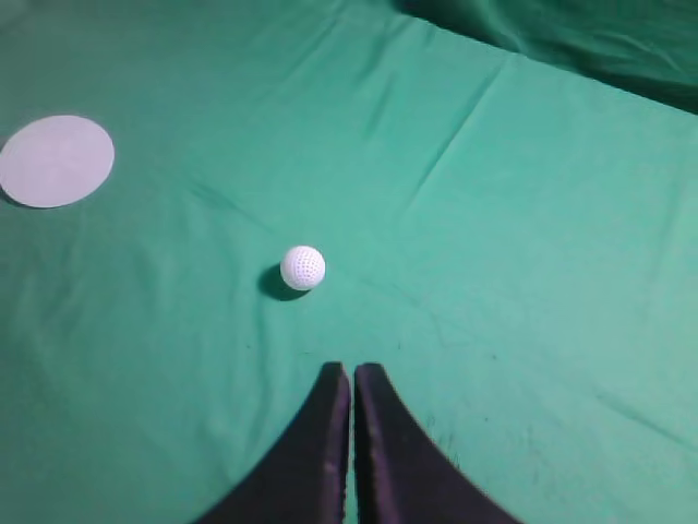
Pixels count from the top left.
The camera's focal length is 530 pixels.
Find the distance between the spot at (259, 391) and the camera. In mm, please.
445 mm

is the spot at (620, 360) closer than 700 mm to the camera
yes

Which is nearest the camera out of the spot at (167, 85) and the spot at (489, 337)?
the spot at (489, 337)

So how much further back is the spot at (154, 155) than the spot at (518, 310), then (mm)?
115 mm

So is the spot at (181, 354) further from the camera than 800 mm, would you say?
no

